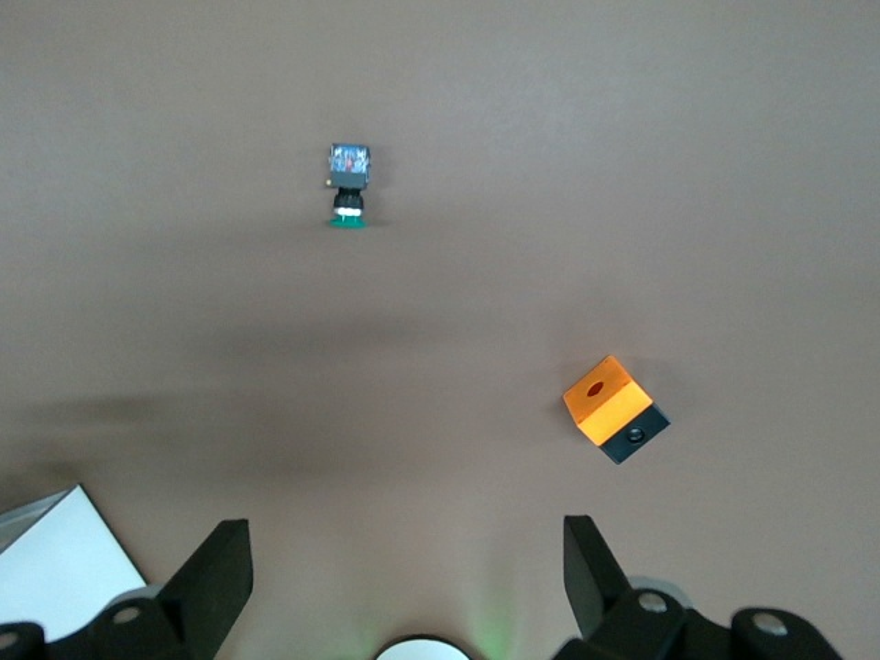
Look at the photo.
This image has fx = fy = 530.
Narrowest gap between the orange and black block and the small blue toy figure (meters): 0.28 m
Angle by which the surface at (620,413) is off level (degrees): 5°
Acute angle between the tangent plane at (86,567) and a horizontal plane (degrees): 85°
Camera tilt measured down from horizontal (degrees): 72°
